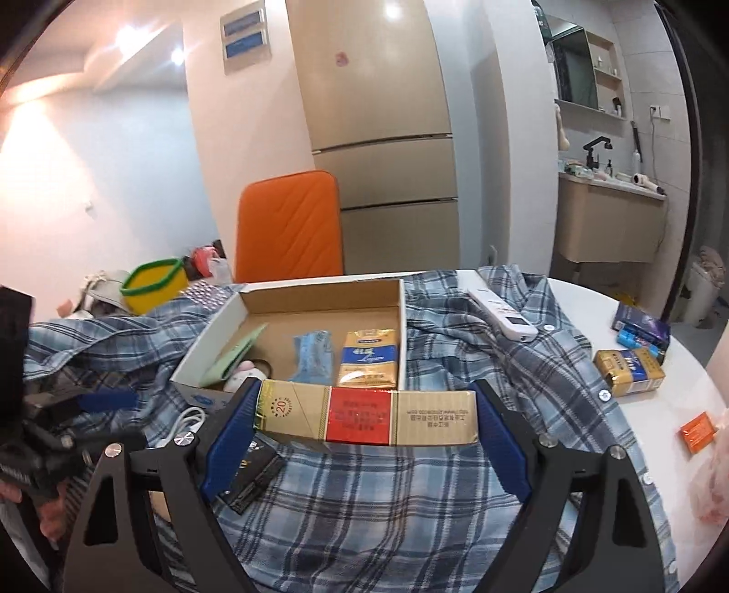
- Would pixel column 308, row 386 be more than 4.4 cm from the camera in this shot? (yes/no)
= Yes.
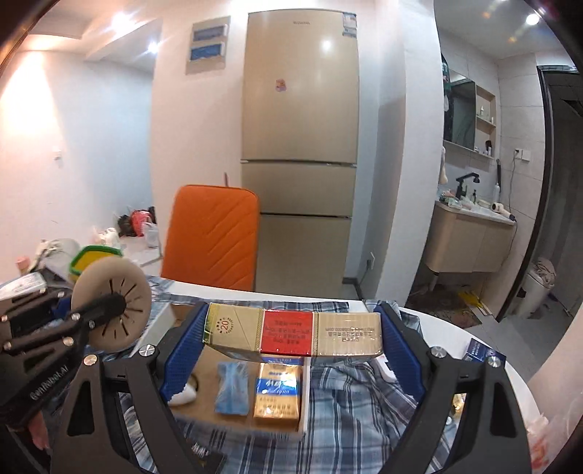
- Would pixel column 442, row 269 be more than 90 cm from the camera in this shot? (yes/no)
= Yes.
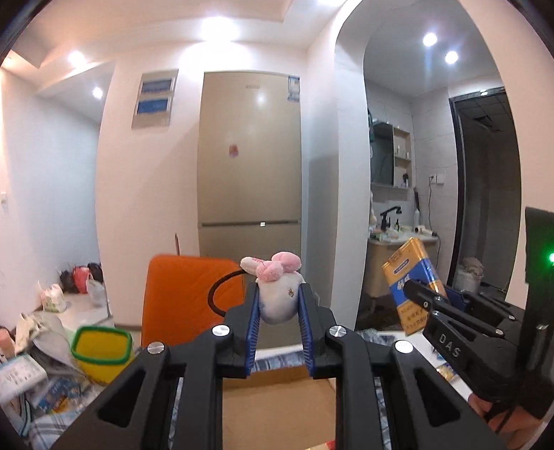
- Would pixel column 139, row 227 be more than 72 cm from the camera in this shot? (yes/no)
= Yes.
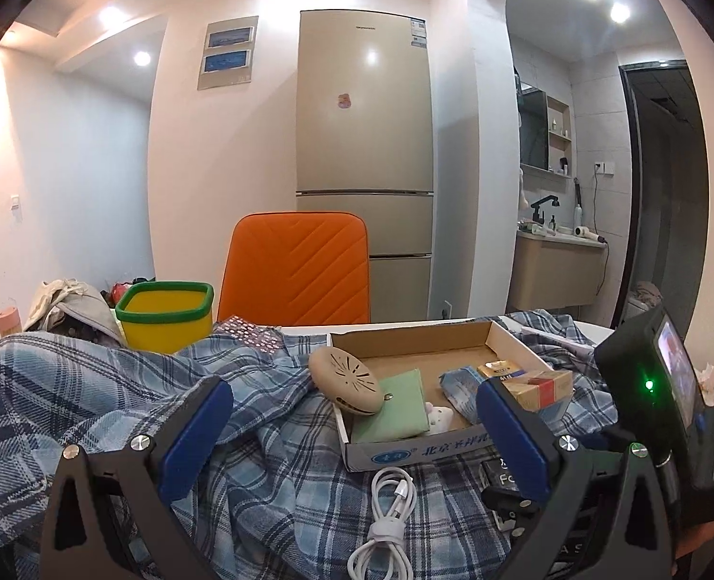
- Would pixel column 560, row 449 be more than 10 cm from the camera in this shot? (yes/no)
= No.
